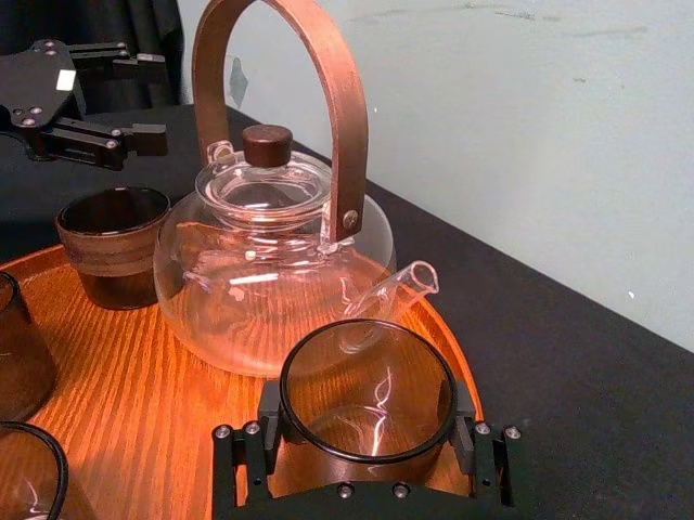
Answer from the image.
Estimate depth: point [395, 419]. I'd estimate 19.7 cm.
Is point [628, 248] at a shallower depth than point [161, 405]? no
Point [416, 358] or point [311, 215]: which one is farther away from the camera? Point [311, 215] is the more distant one.
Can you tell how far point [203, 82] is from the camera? Around 24.6 cm.
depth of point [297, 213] Approximately 21.4 cm.
